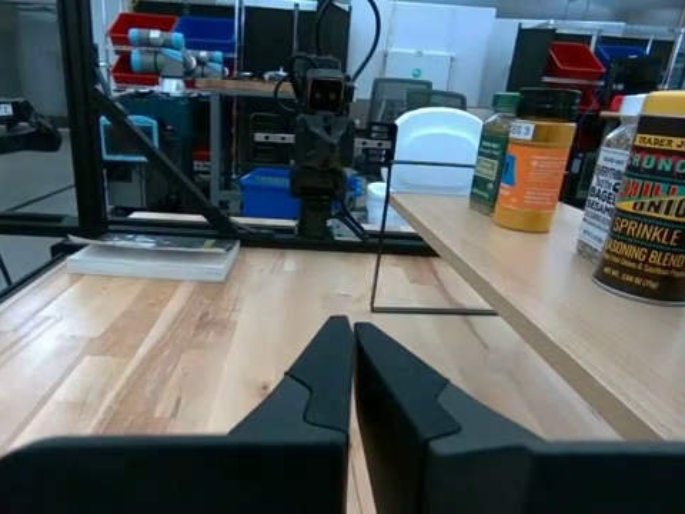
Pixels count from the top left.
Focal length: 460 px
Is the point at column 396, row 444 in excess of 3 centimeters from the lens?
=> yes
